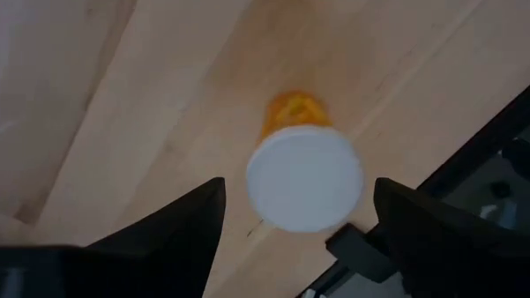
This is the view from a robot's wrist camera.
For alignment with the orange bottle @ (298, 169), what lateral step should the arm take? I need it in inches.
0.1 inches to the left
Gripper frame: the orange bottle @ (298, 169)'s up/down offset from the tool axis? I need it in inches.
0.3 inches up
